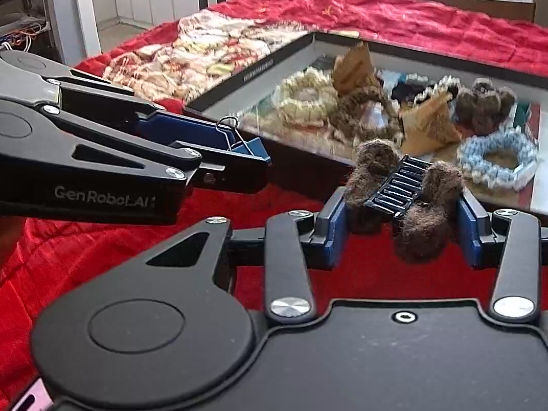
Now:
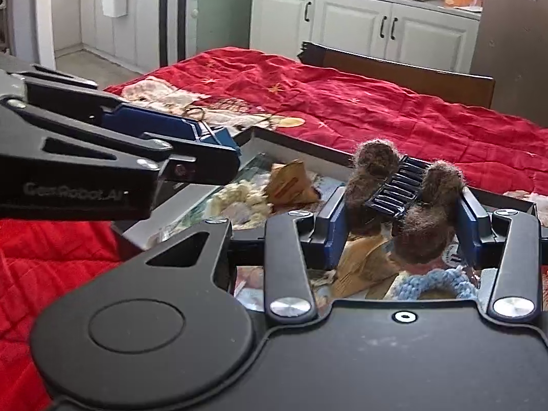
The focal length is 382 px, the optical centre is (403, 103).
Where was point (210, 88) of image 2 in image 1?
[265, 15]
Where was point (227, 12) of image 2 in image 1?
out of view
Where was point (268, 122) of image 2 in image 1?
hidden
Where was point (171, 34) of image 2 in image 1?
out of view
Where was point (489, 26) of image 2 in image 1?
out of view
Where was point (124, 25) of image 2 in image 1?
out of view
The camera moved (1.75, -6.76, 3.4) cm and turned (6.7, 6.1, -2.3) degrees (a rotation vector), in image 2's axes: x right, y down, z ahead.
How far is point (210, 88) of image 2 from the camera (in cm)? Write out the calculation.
Match in image 1: (265, 15)
Lens distortion: too large to triangulate
Depth by eye ≈ 57.7 cm
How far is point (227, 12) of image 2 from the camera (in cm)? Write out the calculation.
Match in image 1: out of view, so can't triangulate
Depth by eye ≈ 214.8 cm
